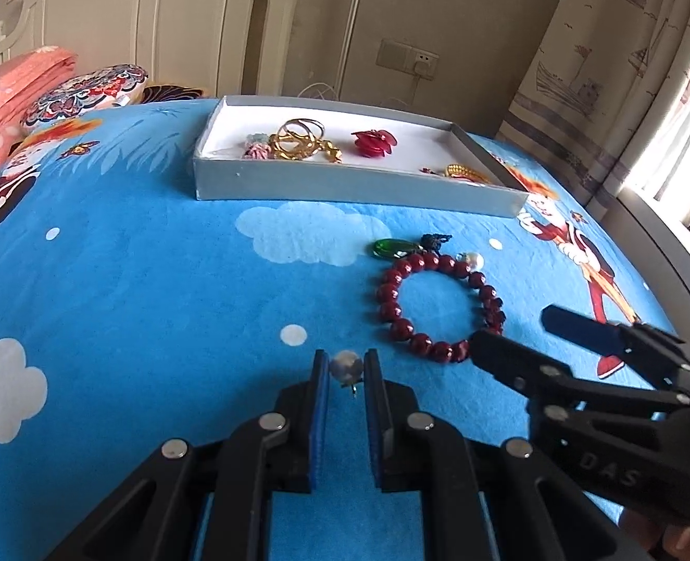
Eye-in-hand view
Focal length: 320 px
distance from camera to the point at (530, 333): 7.1 in.
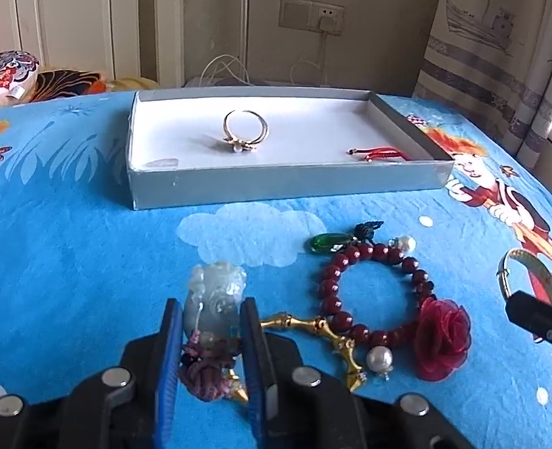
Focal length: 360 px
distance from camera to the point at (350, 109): 16.6 in.
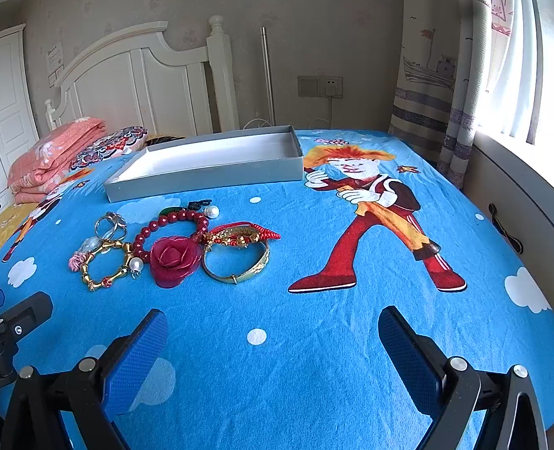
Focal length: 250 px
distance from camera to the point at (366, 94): 33.1 in.
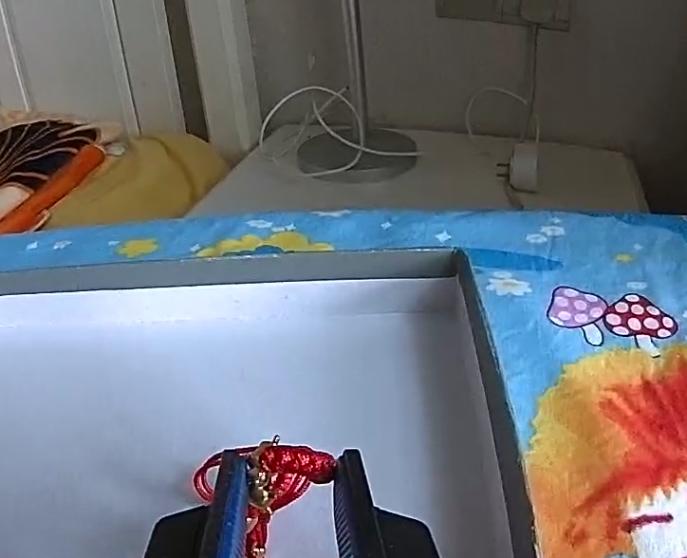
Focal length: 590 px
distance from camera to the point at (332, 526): 6.5 in.
